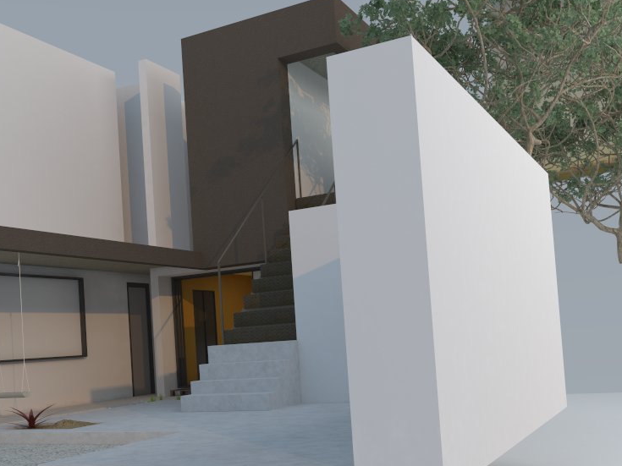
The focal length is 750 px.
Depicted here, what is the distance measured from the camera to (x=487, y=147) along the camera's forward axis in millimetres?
5322

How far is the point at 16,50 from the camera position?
11670 millimetres

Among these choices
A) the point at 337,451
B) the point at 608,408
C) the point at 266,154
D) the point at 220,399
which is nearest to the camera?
the point at 337,451

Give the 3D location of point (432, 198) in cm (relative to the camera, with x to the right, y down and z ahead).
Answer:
(64, -18, 399)

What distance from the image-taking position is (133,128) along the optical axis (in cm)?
1424

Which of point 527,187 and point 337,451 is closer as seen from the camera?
point 337,451

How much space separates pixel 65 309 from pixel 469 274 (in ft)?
28.7

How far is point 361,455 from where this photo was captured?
3.86 metres

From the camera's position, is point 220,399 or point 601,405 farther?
point 601,405

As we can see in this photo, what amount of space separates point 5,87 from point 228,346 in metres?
5.60

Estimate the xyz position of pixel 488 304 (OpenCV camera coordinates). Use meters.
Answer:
(1.16, 0.47, 4.87)

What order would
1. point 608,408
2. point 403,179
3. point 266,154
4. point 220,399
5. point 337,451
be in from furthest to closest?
1. point 608,408
2. point 266,154
3. point 220,399
4. point 337,451
5. point 403,179

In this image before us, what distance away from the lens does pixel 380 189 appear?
3.96 m

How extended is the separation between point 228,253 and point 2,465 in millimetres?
6251

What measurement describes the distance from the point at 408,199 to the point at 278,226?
7.50 metres

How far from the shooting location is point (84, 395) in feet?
38.8

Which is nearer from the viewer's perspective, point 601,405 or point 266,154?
point 266,154

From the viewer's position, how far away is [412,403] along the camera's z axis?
376 centimetres

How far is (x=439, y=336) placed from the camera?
12.6 ft

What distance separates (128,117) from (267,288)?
19.7 feet

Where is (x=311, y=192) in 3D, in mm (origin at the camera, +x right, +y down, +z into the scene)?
(0, -642, 12085)

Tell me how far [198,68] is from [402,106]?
8.84 m

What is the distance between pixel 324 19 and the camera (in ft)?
37.1
